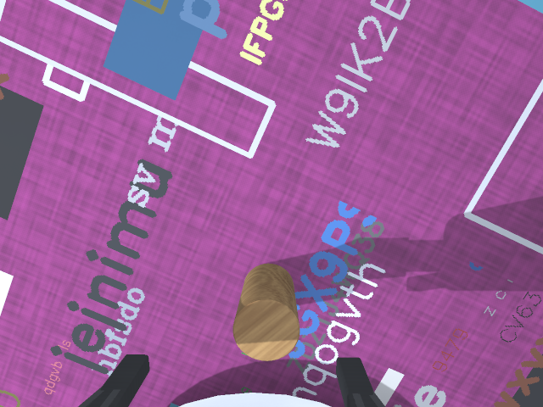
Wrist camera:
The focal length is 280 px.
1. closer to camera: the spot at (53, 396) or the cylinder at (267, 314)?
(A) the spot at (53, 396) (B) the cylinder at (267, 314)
B
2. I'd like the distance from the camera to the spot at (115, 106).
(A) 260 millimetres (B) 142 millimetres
B
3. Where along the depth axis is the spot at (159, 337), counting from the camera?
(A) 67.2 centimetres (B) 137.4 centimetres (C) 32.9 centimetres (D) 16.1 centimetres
D
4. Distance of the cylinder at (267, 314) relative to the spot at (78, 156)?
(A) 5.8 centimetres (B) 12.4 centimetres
B
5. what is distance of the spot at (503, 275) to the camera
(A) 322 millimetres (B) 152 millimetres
B
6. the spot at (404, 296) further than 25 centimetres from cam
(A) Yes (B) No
B
